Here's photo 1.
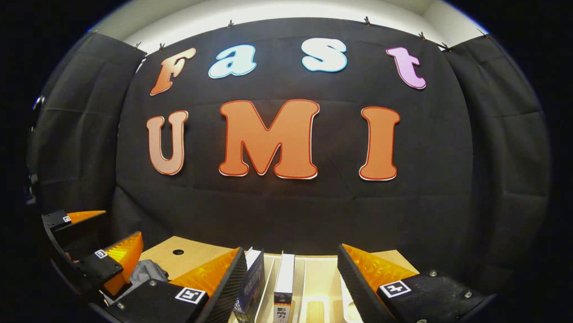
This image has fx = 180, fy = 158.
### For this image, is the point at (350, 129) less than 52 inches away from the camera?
yes

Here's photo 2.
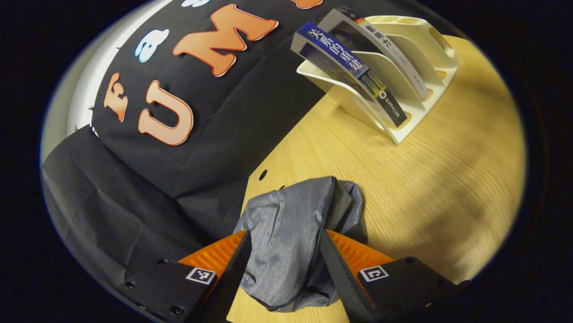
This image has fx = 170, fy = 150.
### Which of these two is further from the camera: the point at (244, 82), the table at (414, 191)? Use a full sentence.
Measured from the camera, the farther of the point at (244, 82) and the table at (414, 191) is the point at (244, 82).

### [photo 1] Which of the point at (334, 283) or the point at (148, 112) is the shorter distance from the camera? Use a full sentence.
Comparing the point at (334, 283) with the point at (148, 112), the nearer to the camera is the point at (334, 283).

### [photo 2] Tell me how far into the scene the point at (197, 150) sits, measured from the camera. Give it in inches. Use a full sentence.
The photo places the point at (197, 150) at a depth of 28.7 inches.

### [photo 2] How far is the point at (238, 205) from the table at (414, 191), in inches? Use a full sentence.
As the crow flies, the point at (238, 205) to the table at (414, 191) is 40.2 inches.

